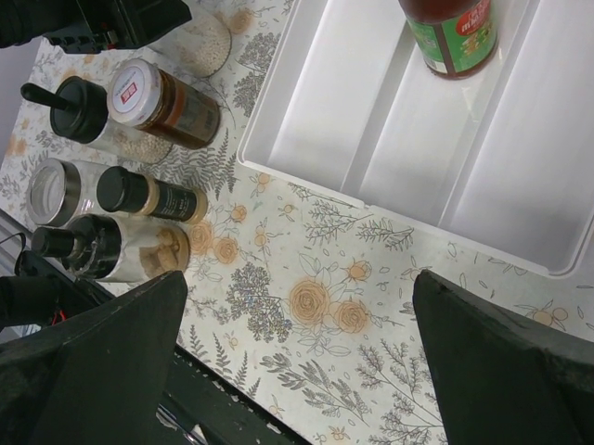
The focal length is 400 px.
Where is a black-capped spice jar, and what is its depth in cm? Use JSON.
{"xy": [130, 192], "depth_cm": 34.4}
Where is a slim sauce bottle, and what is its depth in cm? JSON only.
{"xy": [453, 27], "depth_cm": 24.4}
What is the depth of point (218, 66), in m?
0.440
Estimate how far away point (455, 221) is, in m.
0.302
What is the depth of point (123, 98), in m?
0.365
